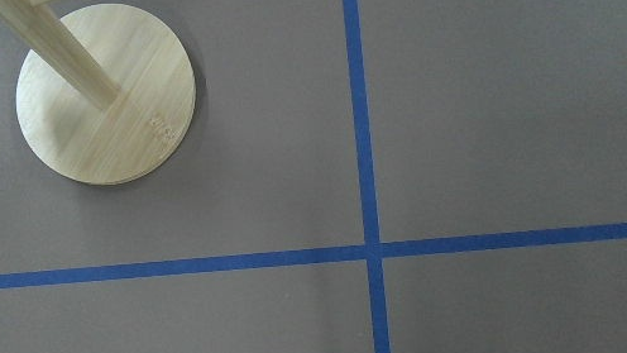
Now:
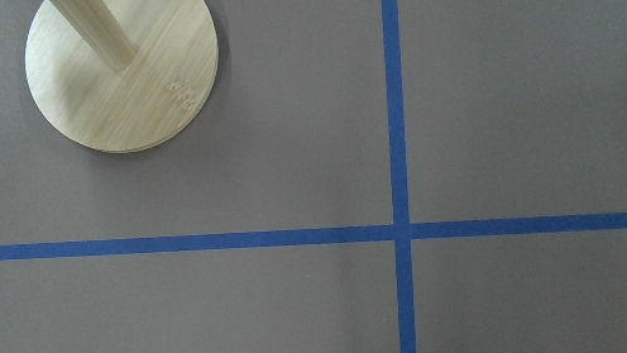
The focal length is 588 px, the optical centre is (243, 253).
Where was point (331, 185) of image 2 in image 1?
[305, 208]
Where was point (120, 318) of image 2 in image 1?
[110, 340]
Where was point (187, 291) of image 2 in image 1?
[173, 313]
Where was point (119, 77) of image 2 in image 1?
[103, 115]
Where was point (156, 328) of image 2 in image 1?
[144, 349]
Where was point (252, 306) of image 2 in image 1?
[234, 326]
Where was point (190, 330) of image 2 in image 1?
[176, 350]
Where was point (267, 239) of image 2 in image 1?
[246, 262]
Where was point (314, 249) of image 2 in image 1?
[291, 270]
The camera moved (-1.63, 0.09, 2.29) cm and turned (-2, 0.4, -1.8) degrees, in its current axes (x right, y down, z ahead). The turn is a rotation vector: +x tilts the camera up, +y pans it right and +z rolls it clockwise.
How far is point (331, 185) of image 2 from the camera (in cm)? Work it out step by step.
In image 1: (305, 208)
Lens distortion: small
Without the rotation = (305, 208) rotated by (2, -0.4, 1.8) degrees = (303, 189)
Parallax in x = 303 - 331 = -28 px
Pixels from centre = 303 - 243 = 60 px
Depth = (focal length * move right - pixels from centre * move ahead) / parallax = (588 * (-1.63) - 60 * 2.29) / (-28) = (-958.44 - 137.4) / (-28) = -1095.84 / (-28) = 39.1 cm
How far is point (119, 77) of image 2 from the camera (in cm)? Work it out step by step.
In image 1: (103, 115)
Lens distortion: small
Without the rotation = (103, 115) rotated by (2, -0.4, 1.8) degrees = (102, 88)
Parallax in x = 102 - 119 = -17 px
Pixels from centre = 102 - 243 = -141 px
Depth = (focal length * move right - pixels from centre * move ahead) / parallax = (588 * (-1.63) - (-141) * 2.29) / (-17) = (-958.44 - (-322.89)) / (-17) = -635.55 / (-17) = 37.4 cm
